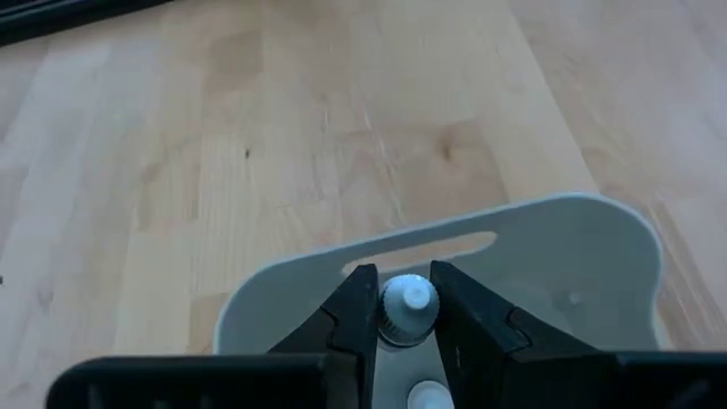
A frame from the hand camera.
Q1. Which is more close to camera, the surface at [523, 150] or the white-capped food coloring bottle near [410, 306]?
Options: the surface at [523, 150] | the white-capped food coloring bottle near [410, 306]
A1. the white-capped food coloring bottle near [410, 306]

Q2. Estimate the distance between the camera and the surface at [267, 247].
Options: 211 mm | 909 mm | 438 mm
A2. 211 mm

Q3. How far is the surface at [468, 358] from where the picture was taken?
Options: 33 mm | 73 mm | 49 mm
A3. 73 mm

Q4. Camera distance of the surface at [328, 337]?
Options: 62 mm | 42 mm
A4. 62 mm

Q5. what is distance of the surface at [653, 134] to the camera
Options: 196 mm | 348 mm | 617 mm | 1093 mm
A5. 196 mm

